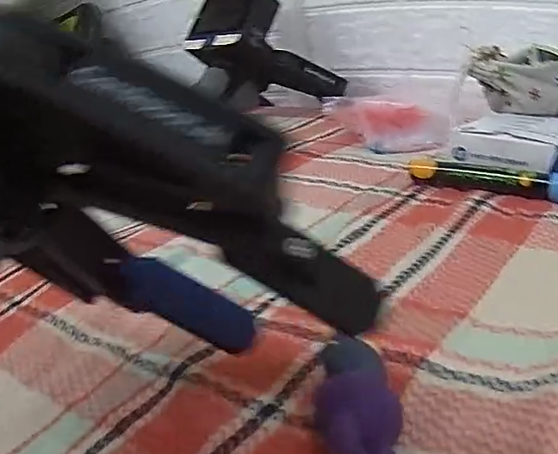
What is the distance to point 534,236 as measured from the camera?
31.3 cm

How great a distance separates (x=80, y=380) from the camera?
256 mm

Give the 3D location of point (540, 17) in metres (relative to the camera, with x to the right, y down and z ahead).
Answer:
(0.225, -0.202, 0.529)

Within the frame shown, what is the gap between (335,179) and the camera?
1.437ft

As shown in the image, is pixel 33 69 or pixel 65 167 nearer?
pixel 33 69

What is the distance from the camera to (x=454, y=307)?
0.260 meters

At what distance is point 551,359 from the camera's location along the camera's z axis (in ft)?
0.697

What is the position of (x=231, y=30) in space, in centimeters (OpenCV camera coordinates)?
(-4.8, -19.2, 60.2)

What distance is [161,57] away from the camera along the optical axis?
869mm

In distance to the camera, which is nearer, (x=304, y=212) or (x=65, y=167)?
(x=65, y=167)

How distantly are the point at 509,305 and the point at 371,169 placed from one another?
0.690 ft

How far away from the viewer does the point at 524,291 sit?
10.31 inches

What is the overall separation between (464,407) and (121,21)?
2.759ft

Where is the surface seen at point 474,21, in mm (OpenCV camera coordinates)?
(177, -204, 574)

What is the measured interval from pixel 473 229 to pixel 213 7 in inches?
16.35

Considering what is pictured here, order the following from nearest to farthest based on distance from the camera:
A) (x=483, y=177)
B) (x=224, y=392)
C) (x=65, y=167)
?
(x=65, y=167) → (x=224, y=392) → (x=483, y=177)

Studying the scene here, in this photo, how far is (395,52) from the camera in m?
0.642

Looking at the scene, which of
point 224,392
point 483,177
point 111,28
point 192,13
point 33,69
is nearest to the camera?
point 33,69

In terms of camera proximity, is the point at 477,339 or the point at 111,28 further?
the point at 111,28

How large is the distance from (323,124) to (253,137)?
18.89 inches

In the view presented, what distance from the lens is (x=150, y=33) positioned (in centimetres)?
86.3

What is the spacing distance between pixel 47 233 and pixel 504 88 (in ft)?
1.144

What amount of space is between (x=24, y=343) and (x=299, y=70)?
0.413 meters
